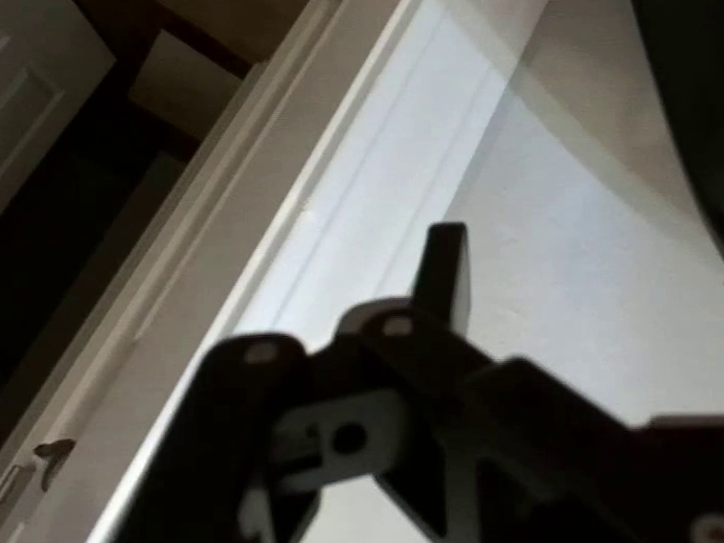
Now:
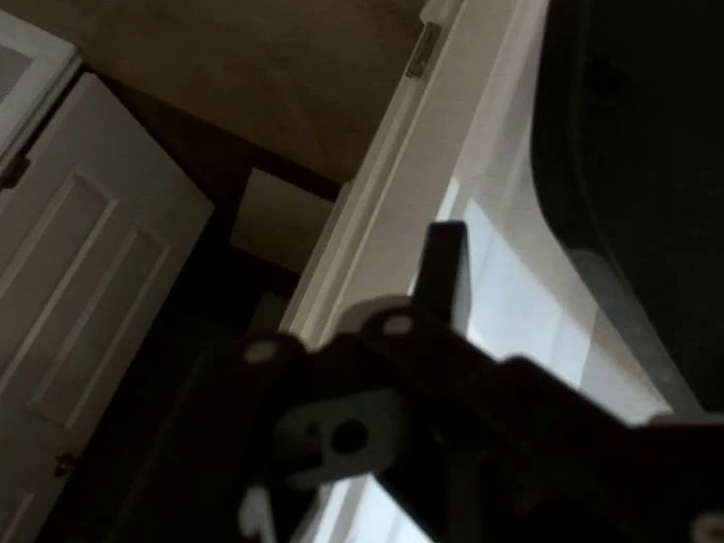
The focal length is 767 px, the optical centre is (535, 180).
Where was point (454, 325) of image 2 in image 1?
on the gripper
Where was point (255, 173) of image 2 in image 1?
[163, 34]
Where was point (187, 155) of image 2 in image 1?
[91, 2]
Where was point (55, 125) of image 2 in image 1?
out of view
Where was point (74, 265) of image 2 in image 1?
out of view
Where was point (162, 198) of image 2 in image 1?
[59, 42]
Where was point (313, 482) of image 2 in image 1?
on the gripper
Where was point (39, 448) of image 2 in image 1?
out of view
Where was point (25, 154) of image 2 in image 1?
out of view
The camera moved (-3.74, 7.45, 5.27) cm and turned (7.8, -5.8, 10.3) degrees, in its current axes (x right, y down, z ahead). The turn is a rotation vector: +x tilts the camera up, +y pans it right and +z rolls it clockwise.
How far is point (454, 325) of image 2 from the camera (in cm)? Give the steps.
Same point in image 1: it moves with the camera, so can't triangulate
Depth by eye ≈ 12.9 cm
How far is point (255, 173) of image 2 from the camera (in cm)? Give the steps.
Same point in image 1: (163, 34)
Lens distortion: small
Without the rotation = (163, 34) rotated by (-7.8, 5.8, -10.3) degrees = (248, 202)
Shift in y = 202 - 173 = 29 px
Pixels from centre = 202 - 180 = 22 px
Depth = (focal length * move down - pixels from centre * move ahead) / shift = (767 * 7.45 - 22 * 5.27) / 29 = (5714.15 - 115.94) / 29 = 5598.21 / 29 = 193.0 cm
